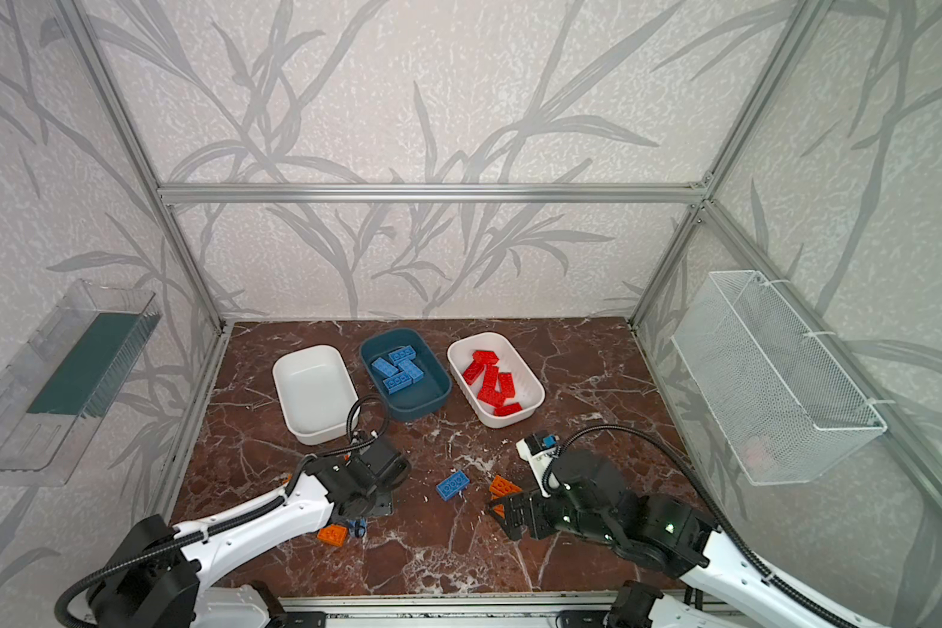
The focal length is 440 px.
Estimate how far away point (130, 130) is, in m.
0.843
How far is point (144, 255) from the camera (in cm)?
95.2
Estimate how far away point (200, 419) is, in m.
1.047
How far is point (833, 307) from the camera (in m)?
0.705
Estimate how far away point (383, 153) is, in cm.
91.9
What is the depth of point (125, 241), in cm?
88.6
